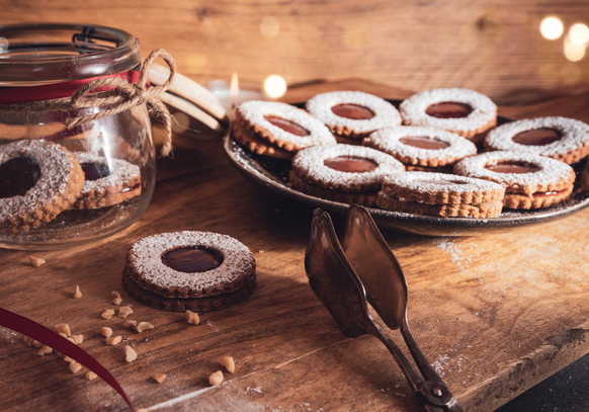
Tell me how long the linzer cookie @ (x=189, y=270) is, end to end. Answer: 5.5 cm.
From this vantage point, how far off is the linzer cookie @ (x=189, y=270)? Answer: The linzer cookie @ (x=189, y=270) sits about 33.8 cm away.
